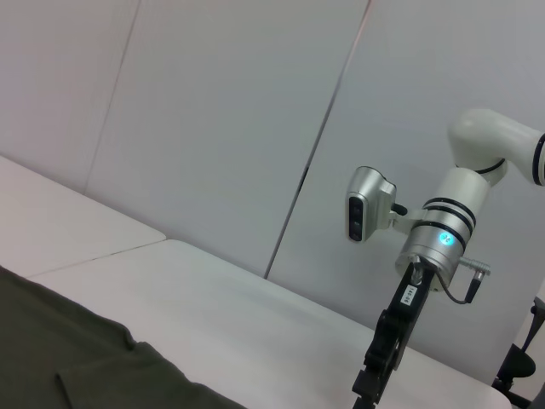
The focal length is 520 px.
Operator: The spot at pixel (201, 241) or the shirt near (67, 359): which one is farther away from the camera?
Robot: The spot at pixel (201, 241), it's more distant.
Operator: The spot at pixel (134, 299) or the spot at pixel (289, 207): which one is farther away from the camera?
Robot: The spot at pixel (289, 207), it's more distant.
Operator: Give me the range from the camera to the spot at pixel (278, 227). Round it.
Robot: Around 89 cm.
Operator: Camera distance of the spot at pixel (218, 163)? Round it.
Robot: About 90 cm.
Operator: So how far away from us is the spot at pixel (353, 161) in this picture? Round it.
Robot: Depth: 84 cm.
Operator: The spot at pixel (205, 218) is how far from the camera? Round it.
Robot: Somewhere near 92 cm.
Operator: how far apart the spot at pixel (218, 163) and the shirt near (67, 359)
Round it.
Robot: Just about 49 cm.
